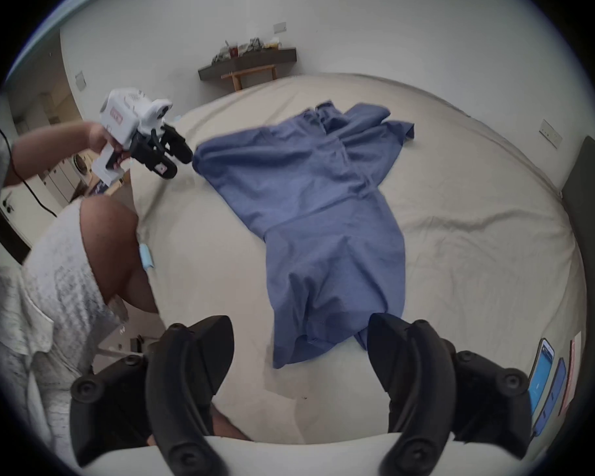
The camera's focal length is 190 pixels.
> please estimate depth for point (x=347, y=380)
5.2 inches
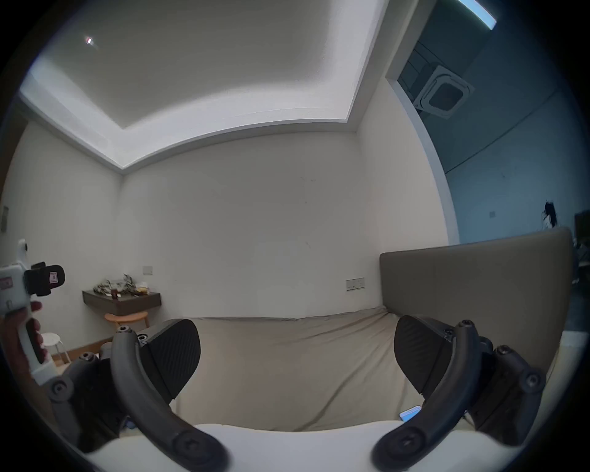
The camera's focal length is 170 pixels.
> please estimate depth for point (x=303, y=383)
21.8 inches
